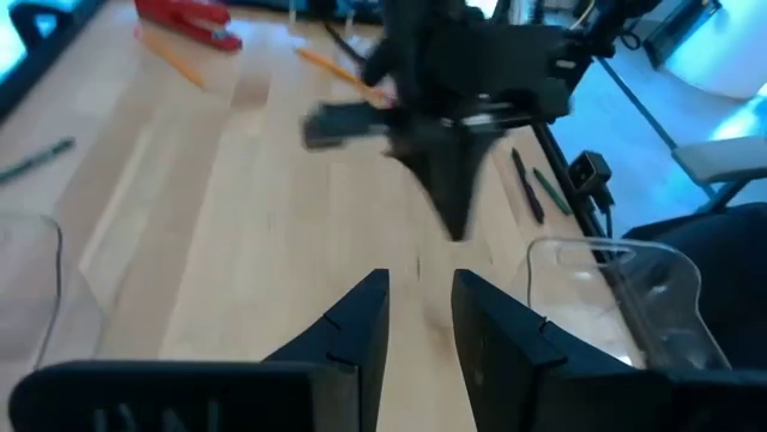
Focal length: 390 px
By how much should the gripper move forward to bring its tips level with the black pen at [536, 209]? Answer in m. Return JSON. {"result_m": 0.390}
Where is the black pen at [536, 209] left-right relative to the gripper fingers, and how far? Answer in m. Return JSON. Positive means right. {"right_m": 0.185}
